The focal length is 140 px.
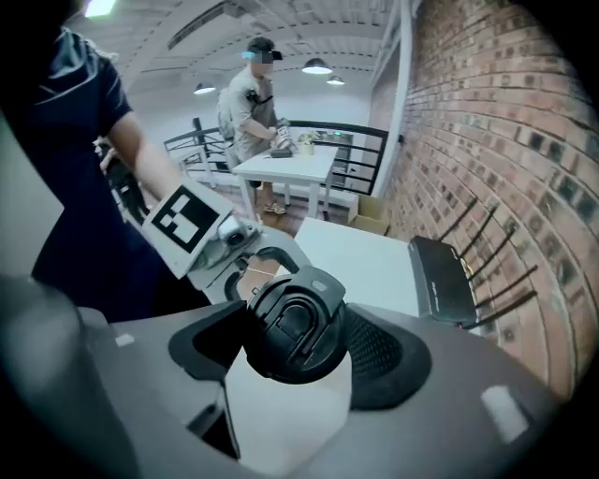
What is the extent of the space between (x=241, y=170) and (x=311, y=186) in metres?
0.437

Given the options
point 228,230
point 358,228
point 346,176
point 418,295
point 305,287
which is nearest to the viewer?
point 305,287

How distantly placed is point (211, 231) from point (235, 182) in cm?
219.6

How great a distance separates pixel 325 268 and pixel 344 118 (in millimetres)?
4931

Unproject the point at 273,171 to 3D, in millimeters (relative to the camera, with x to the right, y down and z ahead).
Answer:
(-136, -349, 731)

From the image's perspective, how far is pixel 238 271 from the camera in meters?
0.154

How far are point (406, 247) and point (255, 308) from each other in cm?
46.3

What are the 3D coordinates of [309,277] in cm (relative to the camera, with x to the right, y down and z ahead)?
(0.8, 3.1, 10.0)

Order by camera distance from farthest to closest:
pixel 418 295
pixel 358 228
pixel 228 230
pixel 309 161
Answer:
1. pixel 358 228
2. pixel 309 161
3. pixel 418 295
4. pixel 228 230

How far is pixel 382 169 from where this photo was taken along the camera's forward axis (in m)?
1.214

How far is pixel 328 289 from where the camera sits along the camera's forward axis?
0.313ft

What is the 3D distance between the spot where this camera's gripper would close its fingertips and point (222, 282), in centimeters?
8.9

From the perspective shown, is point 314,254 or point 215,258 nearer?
point 215,258

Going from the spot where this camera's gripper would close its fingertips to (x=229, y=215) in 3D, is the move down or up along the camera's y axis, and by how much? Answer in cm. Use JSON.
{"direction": "up", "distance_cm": 7.3}

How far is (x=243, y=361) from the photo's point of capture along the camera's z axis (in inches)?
7.78

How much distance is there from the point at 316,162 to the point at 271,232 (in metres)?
0.835

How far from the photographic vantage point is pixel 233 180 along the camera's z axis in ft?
6.479

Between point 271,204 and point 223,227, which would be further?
point 271,204

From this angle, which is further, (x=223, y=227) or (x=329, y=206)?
(x=329, y=206)

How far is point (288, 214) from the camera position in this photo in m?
1.583

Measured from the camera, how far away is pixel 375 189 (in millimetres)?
1396

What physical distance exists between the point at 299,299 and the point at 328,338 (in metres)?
0.033

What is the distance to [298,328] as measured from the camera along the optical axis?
82mm

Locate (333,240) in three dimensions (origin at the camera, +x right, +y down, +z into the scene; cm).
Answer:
(10.2, 1.8, 39.7)

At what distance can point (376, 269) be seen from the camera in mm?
329

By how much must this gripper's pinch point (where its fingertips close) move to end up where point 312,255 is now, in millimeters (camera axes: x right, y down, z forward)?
(43, 2, 258)

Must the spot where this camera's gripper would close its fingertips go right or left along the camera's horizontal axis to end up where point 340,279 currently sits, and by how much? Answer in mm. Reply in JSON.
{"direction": "right", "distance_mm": 106}
